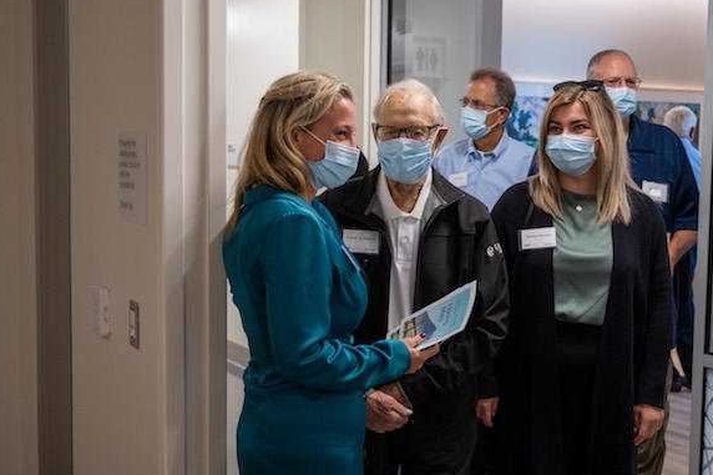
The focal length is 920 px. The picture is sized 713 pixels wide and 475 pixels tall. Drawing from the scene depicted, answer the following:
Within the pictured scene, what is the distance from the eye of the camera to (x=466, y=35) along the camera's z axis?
4.51 meters

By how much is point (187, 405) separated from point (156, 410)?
3.1 inches

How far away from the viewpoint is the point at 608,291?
247 cm

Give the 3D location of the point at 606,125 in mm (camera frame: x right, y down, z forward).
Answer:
(701, -315, 2583)

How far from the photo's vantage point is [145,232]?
216 centimetres

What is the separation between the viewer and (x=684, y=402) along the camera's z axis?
6.12 meters

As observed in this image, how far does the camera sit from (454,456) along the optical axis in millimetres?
2422

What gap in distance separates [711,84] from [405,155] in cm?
137

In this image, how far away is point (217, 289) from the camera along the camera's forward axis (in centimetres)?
212

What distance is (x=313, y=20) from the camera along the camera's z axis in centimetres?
616

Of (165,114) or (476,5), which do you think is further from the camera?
(476,5)

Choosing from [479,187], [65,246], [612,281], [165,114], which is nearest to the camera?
[165,114]

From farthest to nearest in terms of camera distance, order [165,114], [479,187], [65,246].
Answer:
[479,187] → [65,246] → [165,114]

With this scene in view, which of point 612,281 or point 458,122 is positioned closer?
point 612,281

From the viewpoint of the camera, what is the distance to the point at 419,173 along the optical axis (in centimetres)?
250

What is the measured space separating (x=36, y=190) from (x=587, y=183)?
188cm

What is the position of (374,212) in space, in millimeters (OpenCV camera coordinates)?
(49, -67, 2491)

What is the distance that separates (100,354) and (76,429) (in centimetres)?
42

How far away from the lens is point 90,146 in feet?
8.43

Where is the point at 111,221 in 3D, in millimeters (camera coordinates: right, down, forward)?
(-638, -42, 2409)

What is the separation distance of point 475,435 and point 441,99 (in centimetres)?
246

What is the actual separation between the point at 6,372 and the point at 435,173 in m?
2.01

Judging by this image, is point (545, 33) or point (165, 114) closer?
point (165, 114)
